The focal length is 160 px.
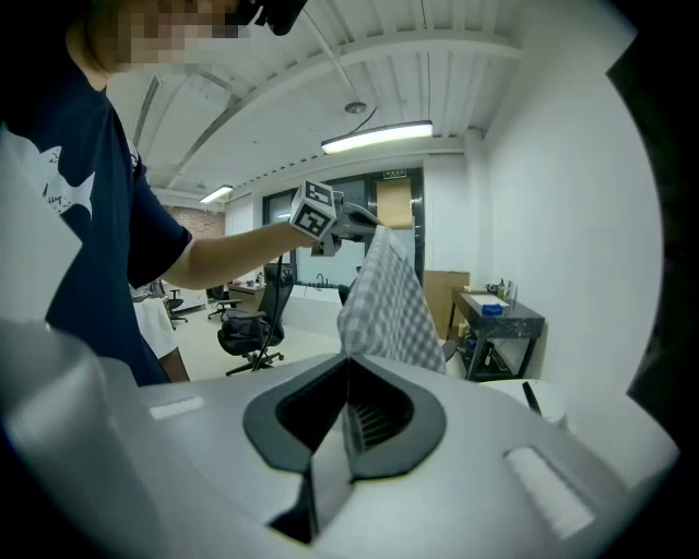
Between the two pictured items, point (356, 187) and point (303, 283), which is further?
point (303, 283)

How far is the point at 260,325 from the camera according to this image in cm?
122.8

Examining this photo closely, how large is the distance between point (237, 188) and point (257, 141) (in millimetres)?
2138

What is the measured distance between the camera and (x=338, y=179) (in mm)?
2870

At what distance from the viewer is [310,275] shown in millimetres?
3323

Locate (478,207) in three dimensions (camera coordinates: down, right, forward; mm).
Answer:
(-793, 1535, 1611)

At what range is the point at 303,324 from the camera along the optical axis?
8.232ft

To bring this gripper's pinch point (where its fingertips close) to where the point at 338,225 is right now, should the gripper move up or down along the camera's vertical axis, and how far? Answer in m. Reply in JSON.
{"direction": "up", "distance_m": 0.142}

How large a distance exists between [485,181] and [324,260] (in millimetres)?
2835

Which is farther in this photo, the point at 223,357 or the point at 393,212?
the point at 393,212

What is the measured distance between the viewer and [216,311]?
110.05 inches

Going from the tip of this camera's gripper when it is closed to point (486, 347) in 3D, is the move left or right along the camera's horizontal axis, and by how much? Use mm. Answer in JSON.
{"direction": "right", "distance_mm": 1081}

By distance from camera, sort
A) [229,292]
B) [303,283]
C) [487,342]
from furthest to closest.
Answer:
1. [303,283]
2. [229,292]
3. [487,342]

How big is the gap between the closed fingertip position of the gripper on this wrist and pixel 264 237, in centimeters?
27.6

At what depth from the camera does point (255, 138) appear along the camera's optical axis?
1716mm

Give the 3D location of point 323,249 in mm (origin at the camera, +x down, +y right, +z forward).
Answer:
(-49, -54, 325)

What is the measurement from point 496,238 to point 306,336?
2793mm

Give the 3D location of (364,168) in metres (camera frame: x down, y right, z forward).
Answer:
(-1.773, 0.224, 2.499)

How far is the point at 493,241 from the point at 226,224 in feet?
18.31

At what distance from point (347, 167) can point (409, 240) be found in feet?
5.24

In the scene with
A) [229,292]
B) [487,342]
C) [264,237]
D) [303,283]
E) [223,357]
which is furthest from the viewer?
[303,283]

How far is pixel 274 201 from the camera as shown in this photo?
354.0 cm

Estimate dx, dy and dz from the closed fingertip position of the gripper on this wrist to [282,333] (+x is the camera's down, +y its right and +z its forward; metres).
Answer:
(0.522, -0.653, 1.367)

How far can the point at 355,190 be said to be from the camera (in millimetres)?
2796

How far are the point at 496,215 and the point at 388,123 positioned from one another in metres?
1.75

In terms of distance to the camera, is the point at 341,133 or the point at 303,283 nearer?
the point at 341,133

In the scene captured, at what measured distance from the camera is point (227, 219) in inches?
146.96
